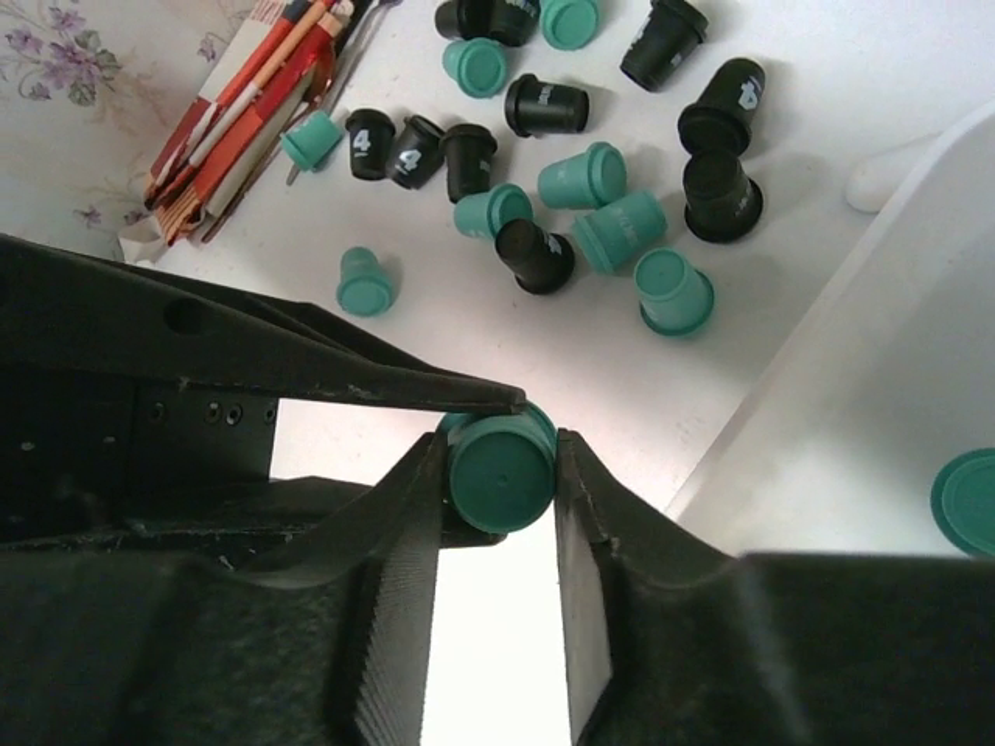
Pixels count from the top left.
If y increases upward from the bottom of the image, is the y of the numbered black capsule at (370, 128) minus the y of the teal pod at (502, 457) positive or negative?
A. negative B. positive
B
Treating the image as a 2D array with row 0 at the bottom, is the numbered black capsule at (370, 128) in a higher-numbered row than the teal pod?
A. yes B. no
A
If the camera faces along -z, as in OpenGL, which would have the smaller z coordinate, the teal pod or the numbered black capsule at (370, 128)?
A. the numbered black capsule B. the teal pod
A
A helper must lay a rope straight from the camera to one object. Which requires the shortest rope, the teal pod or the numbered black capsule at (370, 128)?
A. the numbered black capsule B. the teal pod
B
